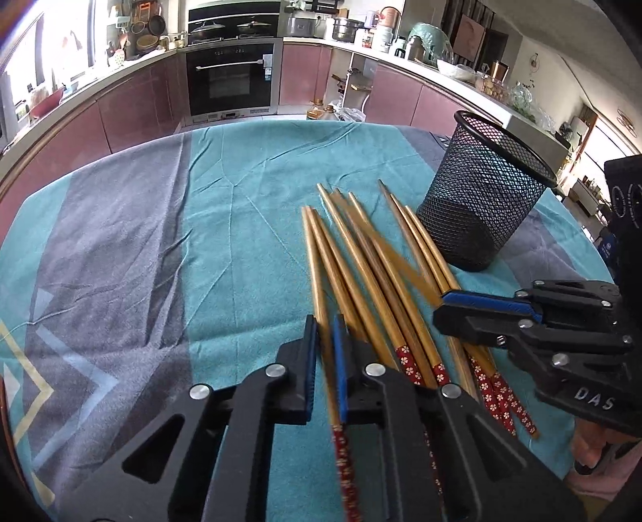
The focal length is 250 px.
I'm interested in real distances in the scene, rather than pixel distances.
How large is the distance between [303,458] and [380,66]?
4.538 feet

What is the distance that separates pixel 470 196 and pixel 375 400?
0.133 meters

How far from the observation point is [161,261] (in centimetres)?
13.3

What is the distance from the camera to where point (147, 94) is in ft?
2.977

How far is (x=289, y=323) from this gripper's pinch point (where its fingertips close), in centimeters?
1.8

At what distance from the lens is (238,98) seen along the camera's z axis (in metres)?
1.729

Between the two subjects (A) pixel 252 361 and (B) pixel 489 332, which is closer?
(B) pixel 489 332

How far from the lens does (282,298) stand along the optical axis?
0.134 metres

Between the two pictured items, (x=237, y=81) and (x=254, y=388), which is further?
(x=237, y=81)

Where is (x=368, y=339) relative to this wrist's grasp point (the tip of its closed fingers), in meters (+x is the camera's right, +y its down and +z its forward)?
(0.024, 0.007, -0.006)

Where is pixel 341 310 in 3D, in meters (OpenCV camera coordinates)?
(0.010, 0.028, 0.133)

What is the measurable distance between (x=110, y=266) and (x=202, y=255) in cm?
7.3

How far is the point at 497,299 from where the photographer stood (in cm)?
10.1

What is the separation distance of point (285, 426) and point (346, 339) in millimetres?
51

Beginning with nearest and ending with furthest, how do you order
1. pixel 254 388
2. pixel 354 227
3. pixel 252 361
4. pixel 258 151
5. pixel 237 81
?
pixel 254 388 < pixel 252 361 < pixel 354 227 < pixel 258 151 < pixel 237 81

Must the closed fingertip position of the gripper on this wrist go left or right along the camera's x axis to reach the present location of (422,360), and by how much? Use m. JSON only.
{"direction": "right", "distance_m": 0.054}

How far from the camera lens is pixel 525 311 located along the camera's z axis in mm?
89

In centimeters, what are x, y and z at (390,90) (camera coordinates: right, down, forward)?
(31.7, -79.7, 93.3)

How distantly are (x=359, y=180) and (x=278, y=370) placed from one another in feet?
0.587

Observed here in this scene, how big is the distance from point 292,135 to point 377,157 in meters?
0.093

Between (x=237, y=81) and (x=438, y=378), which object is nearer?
(x=438, y=378)

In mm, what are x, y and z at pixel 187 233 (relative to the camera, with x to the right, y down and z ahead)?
(-92, -18, 150)

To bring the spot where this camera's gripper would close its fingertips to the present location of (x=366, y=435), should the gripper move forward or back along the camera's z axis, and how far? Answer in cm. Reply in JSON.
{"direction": "back", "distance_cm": 3.6}

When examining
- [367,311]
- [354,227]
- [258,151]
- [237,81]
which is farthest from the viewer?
[237,81]

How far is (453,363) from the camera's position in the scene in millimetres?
120

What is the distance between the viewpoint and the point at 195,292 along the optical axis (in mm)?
126

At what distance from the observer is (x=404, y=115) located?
89.1cm
